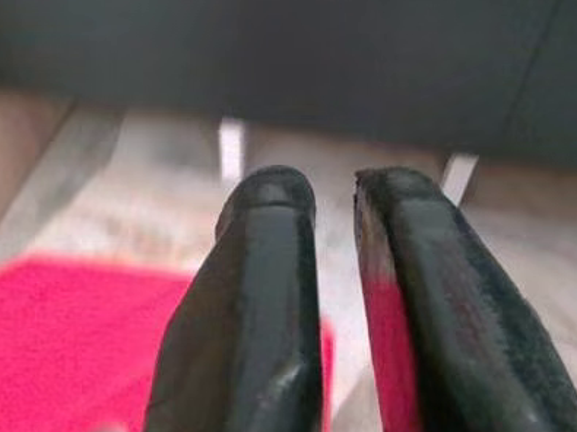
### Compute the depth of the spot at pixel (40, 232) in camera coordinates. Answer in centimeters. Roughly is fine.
I'd estimate 106 centimeters.

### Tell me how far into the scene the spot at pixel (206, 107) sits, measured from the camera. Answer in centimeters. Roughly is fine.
That's 86 centimeters.

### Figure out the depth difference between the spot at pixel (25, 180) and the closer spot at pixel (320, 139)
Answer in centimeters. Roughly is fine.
Close to 14 centimeters.

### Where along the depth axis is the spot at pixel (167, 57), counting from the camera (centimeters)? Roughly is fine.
Somewhere near 82 centimeters.

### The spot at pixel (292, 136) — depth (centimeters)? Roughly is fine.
Roughly 89 centimeters from the viewpoint.

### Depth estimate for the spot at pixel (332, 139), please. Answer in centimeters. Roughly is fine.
Estimated at 87 centimeters.

